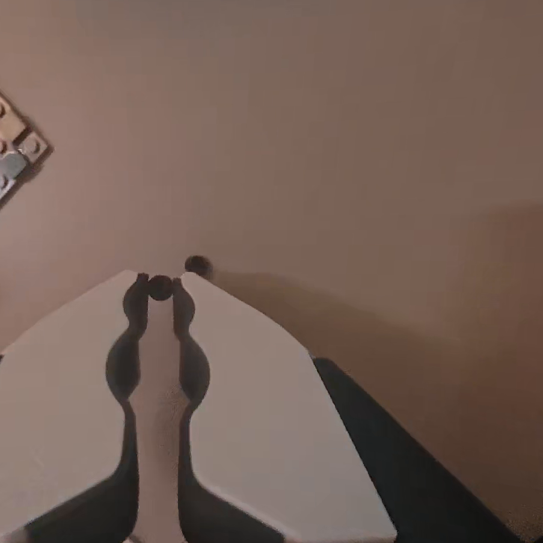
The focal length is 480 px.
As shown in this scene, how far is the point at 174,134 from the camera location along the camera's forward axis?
0.16 meters

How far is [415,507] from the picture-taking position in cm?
7.1

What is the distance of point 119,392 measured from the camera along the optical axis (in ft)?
0.32

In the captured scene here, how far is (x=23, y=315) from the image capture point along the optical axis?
158mm

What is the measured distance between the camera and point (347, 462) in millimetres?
76

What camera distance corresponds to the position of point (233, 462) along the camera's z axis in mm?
72

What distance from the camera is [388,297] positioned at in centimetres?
17.4

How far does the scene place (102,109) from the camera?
0.515ft

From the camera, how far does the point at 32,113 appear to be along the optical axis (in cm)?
15.4
